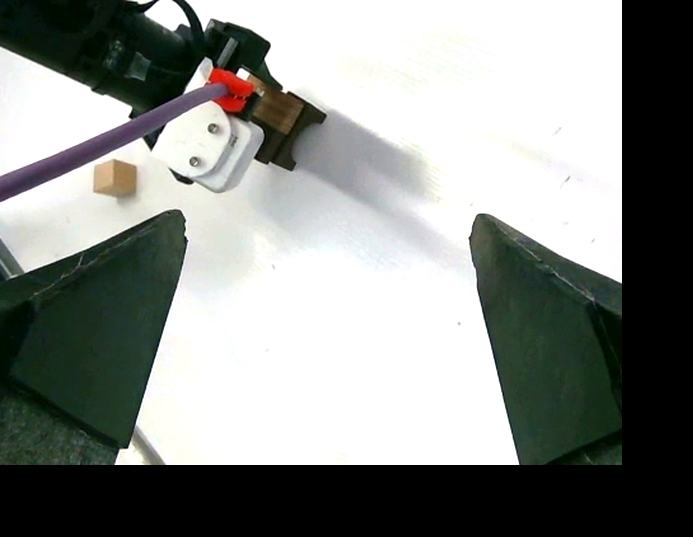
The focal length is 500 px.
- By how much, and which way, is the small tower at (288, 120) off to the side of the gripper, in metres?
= left 0.042
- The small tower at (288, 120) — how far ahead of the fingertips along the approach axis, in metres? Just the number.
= 0.205
